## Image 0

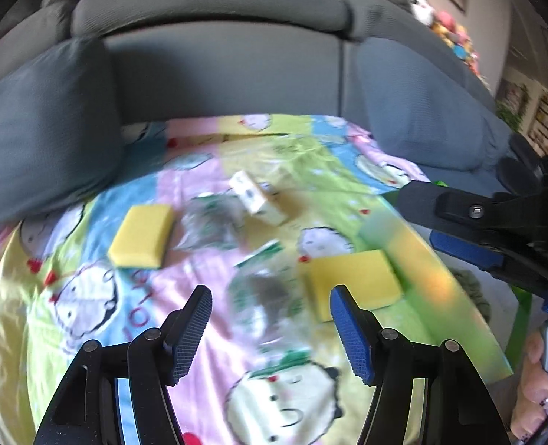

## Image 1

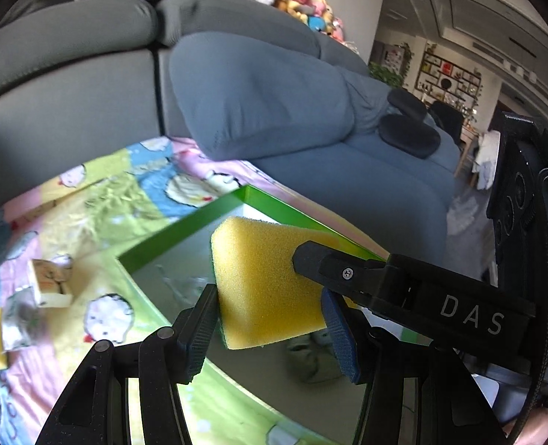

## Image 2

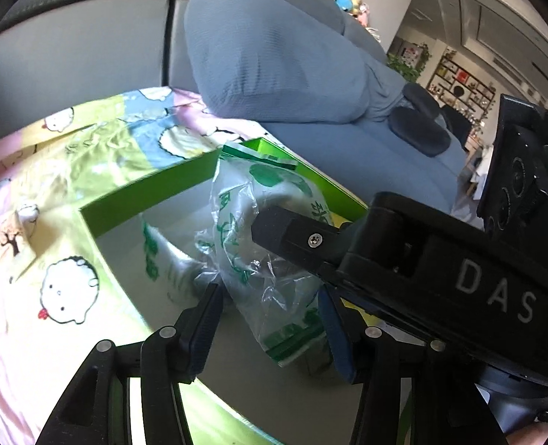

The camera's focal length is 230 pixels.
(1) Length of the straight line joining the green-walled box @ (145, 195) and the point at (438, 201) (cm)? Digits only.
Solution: 77
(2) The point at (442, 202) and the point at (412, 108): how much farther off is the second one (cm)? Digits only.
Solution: 55
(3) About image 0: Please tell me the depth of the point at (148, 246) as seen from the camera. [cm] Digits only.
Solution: 23
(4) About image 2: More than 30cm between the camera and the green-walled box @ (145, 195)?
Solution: no
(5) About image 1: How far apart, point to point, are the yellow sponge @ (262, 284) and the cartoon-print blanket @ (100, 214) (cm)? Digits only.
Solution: 39
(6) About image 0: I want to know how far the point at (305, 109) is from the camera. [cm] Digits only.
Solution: 60
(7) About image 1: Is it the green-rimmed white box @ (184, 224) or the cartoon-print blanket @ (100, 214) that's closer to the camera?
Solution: green-rimmed white box
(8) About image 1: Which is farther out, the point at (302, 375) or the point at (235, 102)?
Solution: point at (235, 102)
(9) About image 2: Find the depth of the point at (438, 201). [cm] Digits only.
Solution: 60
